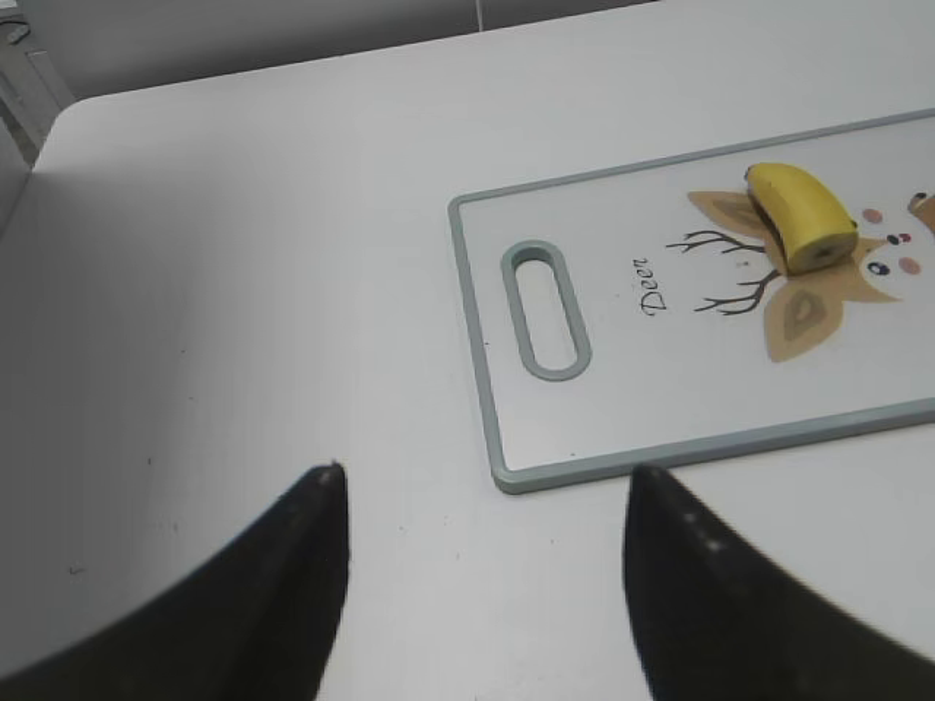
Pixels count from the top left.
I want a half-size crop that excludes the part of the board at [696, 354]. Which half do I discard, right or left?
Answer:
right
Suppose the board at [696, 354] gets nudged to the right in the picture; would it end up more centred?
Answer:
no
